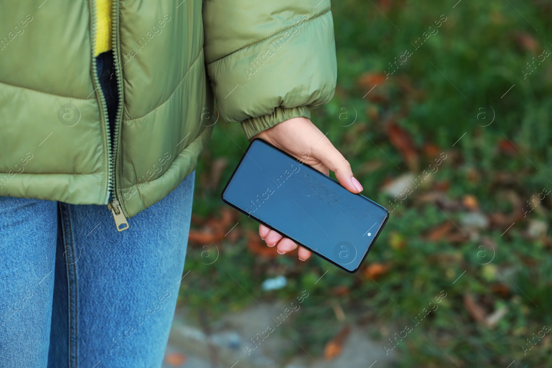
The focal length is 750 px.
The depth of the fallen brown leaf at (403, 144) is 50.8 inches.
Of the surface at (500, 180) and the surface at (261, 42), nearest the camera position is the surface at (261, 42).
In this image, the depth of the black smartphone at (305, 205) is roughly 28.5 inches.
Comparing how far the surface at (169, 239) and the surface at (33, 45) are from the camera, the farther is the surface at (169, 239).
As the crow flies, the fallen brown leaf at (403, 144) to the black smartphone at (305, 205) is 23.8 inches.
